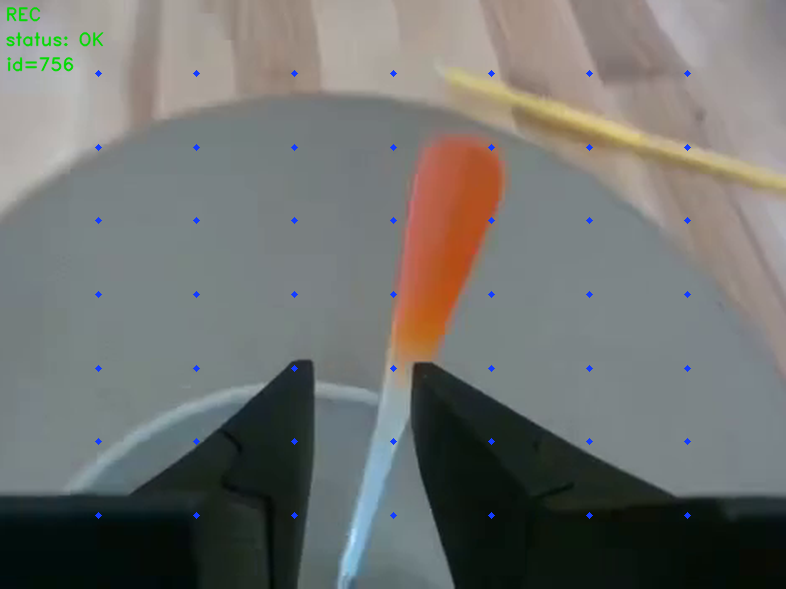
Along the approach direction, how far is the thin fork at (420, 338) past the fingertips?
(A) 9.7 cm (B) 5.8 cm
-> A
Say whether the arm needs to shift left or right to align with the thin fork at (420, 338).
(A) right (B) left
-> A
